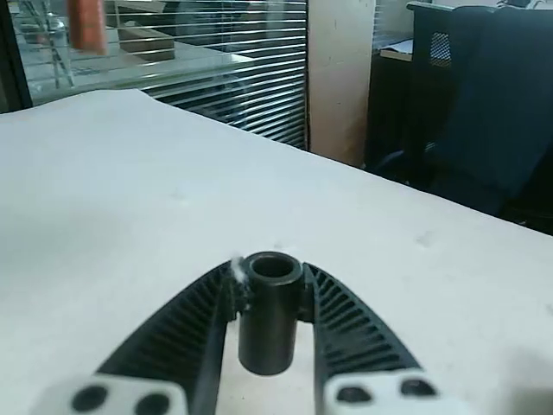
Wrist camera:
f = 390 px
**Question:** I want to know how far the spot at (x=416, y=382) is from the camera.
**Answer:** About 3.1 in from the camera.

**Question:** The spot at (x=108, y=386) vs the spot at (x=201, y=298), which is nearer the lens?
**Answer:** The spot at (x=108, y=386), by the look of it.

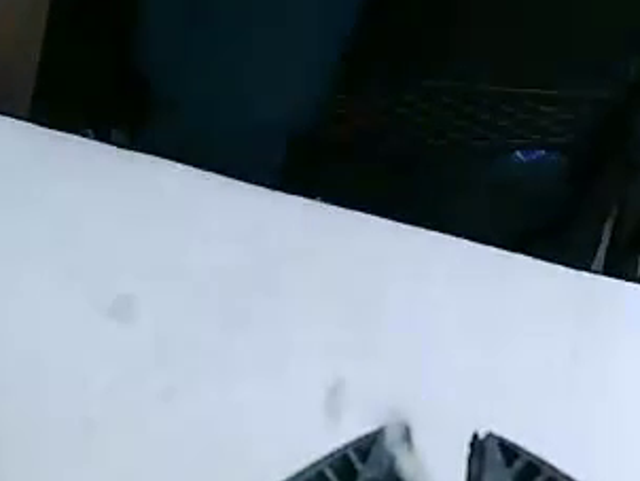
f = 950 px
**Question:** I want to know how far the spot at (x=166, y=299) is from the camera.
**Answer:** About 18.6 in from the camera.

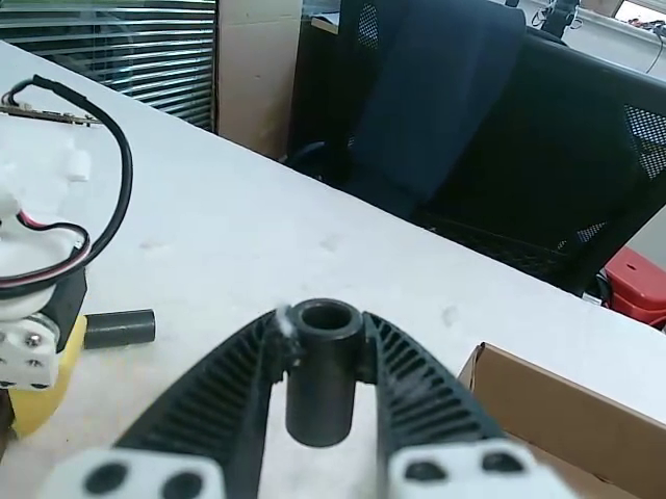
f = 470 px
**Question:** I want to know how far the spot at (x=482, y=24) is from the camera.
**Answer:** About 21.5 in from the camera.

